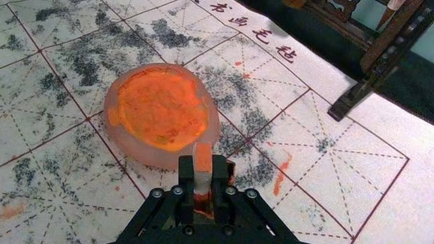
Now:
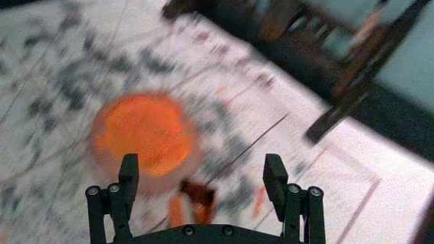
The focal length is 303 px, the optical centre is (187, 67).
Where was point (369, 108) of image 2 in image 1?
[400, 83]
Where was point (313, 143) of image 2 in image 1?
[339, 118]
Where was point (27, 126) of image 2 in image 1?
[41, 100]
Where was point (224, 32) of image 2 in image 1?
[242, 3]
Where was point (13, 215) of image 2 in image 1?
[28, 189]
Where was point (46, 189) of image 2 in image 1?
[60, 164]
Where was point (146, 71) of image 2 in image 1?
[160, 45]
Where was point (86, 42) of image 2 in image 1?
[98, 16]
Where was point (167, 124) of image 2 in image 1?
[182, 99]
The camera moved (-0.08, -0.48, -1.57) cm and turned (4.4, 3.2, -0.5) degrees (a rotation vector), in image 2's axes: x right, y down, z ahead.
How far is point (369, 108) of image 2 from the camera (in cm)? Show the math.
Same point in image 1: (400, 83)
Lens distortion: small
Corrected for the turn = (400, 83) rotated by (-4.4, -3.2, 0.5) degrees = (377, 107)
Parallax in x = 377 − 369 = 8 px, too small to triangulate
Depth ≈ 35.3 cm
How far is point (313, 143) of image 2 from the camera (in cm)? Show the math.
Same point in image 1: (339, 118)
Lens distortion: small
Corrected for the turn = (339, 118) rotated by (-4.4, -3.2, 0.5) degrees = (320, 142)
Parallax in x = 320 − 313 = 7 px, too small to triangulate
Depth ≈ 30.3 cm
